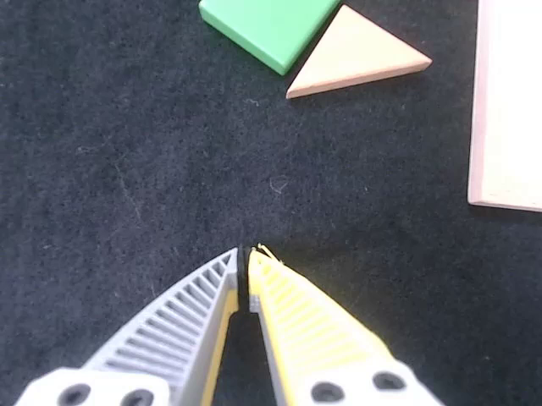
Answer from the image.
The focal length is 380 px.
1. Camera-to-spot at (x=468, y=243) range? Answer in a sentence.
The camera is separated from the spot at (x=468, y=243) by 13.0cm.
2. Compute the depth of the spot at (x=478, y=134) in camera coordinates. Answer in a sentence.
The z-distance from the camera to the spot at (x=478, y=134) is 13.0cm.
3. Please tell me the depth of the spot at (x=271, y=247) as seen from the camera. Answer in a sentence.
From the lens, the spot at (x=271, y=247) is about 13.0cm away.
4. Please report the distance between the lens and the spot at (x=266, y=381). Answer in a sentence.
The distance from the camera to the spot at (x=266, y=381) comes out to 12.8cm.
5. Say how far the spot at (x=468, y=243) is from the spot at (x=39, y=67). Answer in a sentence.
Between the spot at (x=468, y=243) and the spot at (x=39, y=67), the distance is 15.6cm.
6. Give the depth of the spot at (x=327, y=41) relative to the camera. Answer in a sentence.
The distance between the lens and the spot at (x=327, y=41) is 12.6cm.
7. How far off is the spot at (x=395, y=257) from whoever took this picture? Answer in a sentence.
The spot at (x=395, y=257) sits 13.0cm from the camera.
